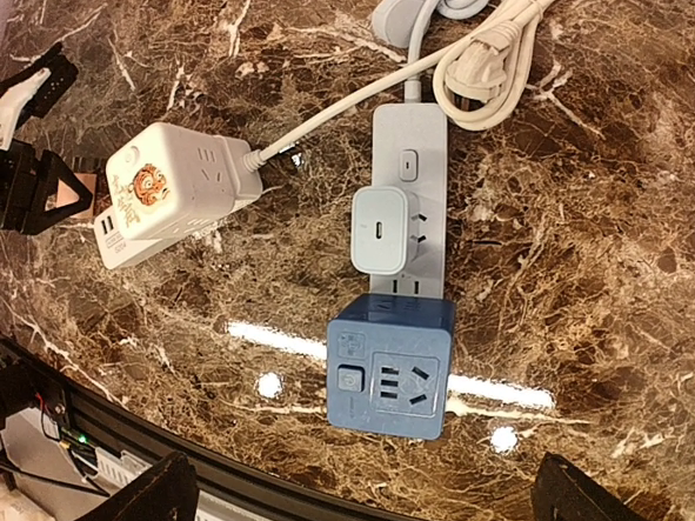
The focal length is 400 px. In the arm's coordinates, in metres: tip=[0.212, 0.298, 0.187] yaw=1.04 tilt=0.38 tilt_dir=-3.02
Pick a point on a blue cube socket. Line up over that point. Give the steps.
Blue cube socket: pixel (391, 341)
Going straight down, the gripper lands at: (414, 363)
Error right in the image ≈ -0.011 m
Error up in the image ≈ 0.011 m
Image right, in the arm's axes = (cos(yaw), sin(yaw)) = (cos(1.04), sin(1.04)) = (0.506, 0.862)
Image up, in the arm's axes = (-sin(yaw), cos(yaw)) = (-0.862, 0.506)
Move = error right × image right + error up × image up = -0.011 × (0.506, 0.862) + 0.011 × (-0.862, 0.506) = (-0.015, -0.004) m
Goal = tip + move = (0.212, 0.298) + (-0.015, -0.004) = (0.197, 0.294) m
Length of the move = √((-0.015)² + (-0.004)²) = 0.016 m
Lined up to begin with (within 0.02 m)? 0.016 < 0.02, so yes
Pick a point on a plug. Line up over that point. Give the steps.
Plug: pixel (385, 212)
Going straight down, the gripper lands at: (414, 363)
Error right in the image ≈ -0.016 m
Error up in the image ≈ 0.069 m
Image right, in the arm's axes = (cos(yaw), sin(yaw)) = (cos(1.04), sin(1.04)) = (0.506, 0.862)
Image up, in the arm's axes = (-sin(yaw), cos(yaw)) = (-0.862, 0.506)
Move = error right × image right + error up × image up = -0.016 × (0.506, 0.862) + 0.069 × (-0.862, 0.506) = (-0.068, 0.021) m
Goal = tip + move = (0.212, 0.298) + (-0.068, 0.021) = (0.144, 0.319) m
Length of the move = √((-0.068)² + 0.021²) = 0.071 m
Lined up to begin with (within 0.02 m)? 0.071 ≥ 0.02, so no
